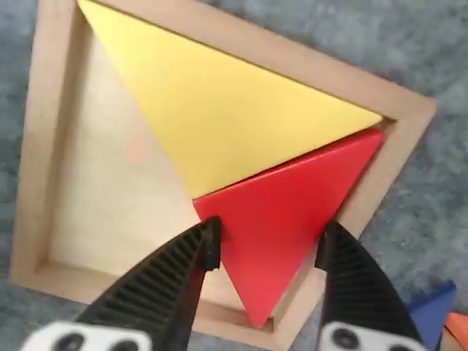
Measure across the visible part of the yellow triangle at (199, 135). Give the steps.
Actual span ~ 4.5 cm
Edges: (182, 178), (231, 56)
Span in the image = sqrt((231 - 182)**2 + (178 - 56)**2) = 131 px
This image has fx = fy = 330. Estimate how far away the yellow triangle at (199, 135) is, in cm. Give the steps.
Depth = focal length * actual span / span in the image = 330 * 4.5 / 131 = 11.3 cm
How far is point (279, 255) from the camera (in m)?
0.131
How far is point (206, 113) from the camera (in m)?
0.110
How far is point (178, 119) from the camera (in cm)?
11.1
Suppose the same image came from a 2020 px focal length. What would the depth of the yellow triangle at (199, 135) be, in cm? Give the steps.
Depth = focal length * actual span / span in the image = 2020 * 4.5 / 131 = 69.4 cm
